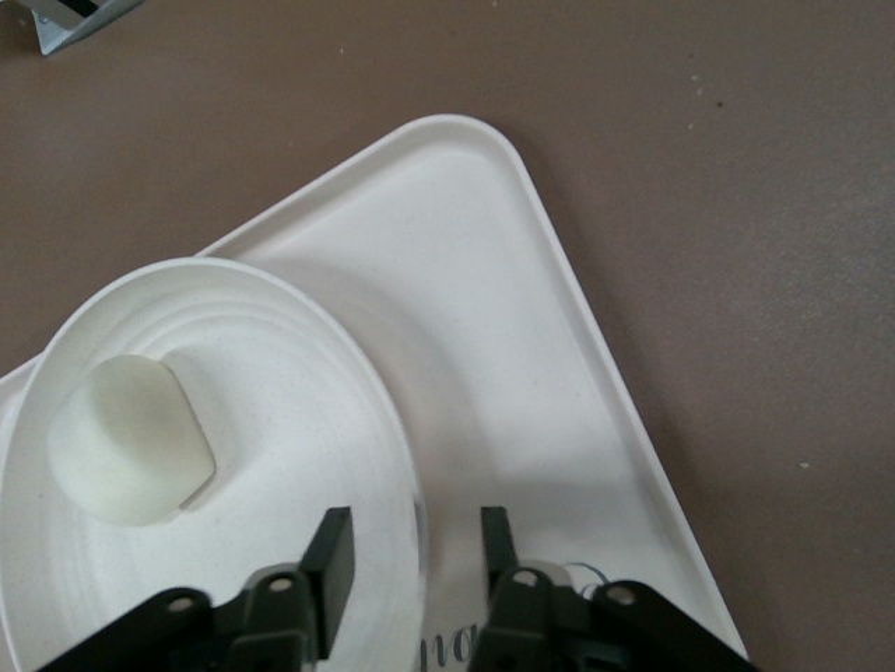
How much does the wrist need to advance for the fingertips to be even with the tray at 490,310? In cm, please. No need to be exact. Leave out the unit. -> 3
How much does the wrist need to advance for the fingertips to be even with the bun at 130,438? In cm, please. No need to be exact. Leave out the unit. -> 3
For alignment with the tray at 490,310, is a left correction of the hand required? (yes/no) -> No
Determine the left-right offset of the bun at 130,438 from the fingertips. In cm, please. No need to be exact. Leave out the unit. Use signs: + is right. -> -10
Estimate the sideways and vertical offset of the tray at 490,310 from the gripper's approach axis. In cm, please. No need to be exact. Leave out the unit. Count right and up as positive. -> [2, 7]
